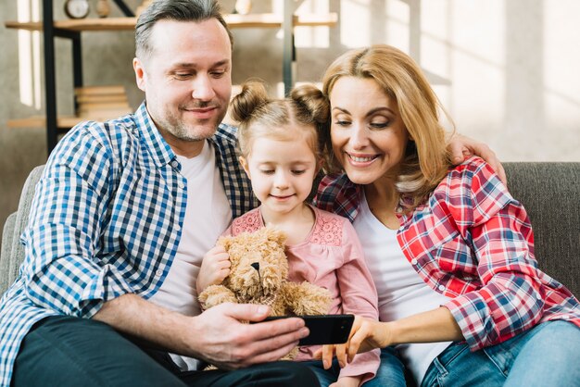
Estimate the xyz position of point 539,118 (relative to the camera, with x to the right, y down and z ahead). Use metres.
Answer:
(1.34, -0.41, 3.44)

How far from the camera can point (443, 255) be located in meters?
1.50

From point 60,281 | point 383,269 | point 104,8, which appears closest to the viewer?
point 60,281

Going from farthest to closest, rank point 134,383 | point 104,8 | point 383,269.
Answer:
1. point 104,8
2. point 383,269
3. point 134,383

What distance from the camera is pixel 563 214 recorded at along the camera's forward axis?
1762mm

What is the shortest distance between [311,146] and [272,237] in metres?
0.27

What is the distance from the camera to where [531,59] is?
340cm

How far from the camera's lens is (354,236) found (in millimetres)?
1546

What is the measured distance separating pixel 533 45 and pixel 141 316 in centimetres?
284

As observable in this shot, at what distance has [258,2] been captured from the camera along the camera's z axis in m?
3.42

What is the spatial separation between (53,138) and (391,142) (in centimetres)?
218

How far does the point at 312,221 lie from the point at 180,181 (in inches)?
13.7

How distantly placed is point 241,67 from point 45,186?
2167 millimetres

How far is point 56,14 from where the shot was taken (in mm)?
3492

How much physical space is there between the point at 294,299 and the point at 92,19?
2.31 m

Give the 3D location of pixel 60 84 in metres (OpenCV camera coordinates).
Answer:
(-1.28, -0.61, 3.56)

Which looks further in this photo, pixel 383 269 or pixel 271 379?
pixel 383 269

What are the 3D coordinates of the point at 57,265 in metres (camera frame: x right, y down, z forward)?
(-0.47, 0.15, 1.31)

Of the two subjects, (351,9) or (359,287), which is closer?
(359,287)

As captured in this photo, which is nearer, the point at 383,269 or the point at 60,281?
the point at 60,281

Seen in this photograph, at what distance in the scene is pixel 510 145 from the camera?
11.4ft

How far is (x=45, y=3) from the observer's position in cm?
310

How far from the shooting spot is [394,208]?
165 centimetres
